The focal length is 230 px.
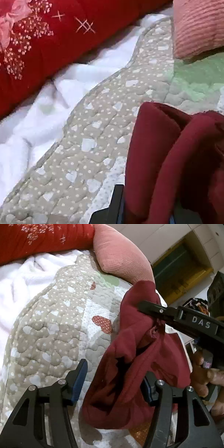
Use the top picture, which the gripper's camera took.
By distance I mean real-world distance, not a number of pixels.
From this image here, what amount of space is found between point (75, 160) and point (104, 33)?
0.236m

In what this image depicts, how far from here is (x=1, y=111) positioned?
0.320m

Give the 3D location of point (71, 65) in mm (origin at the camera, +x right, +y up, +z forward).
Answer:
(-67, 77, 364)

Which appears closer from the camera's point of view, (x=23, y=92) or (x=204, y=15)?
(x=204, y=15)

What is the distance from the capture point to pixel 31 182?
22.9 cm

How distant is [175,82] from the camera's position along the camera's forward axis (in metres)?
0.256

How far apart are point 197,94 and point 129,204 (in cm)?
18.1

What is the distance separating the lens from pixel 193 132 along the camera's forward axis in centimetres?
9.9

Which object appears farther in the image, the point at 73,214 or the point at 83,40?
the point at 83,40

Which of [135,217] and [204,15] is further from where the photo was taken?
[204,15]

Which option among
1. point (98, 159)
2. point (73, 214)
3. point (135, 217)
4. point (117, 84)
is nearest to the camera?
point (135, 217)

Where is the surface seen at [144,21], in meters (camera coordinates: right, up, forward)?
(0.059, 0.177, 0.413)

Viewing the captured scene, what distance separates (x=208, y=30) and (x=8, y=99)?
28.8cm

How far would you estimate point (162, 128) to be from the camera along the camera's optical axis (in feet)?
0.345

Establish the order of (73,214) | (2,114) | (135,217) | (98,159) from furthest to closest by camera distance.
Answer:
(2,114), (98,159), (73,214), (135,217)

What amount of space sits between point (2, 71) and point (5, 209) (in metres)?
0.186

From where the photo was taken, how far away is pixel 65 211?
0.201 meters

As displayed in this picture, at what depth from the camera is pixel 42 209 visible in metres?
0.207

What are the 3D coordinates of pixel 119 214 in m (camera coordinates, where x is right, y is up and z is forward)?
(0.002, -0.043, 0.089)

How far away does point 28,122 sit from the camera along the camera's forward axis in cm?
30.8

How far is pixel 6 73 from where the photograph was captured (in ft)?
0.983

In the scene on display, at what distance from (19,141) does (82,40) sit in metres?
0.184

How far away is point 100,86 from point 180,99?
0.109 meters
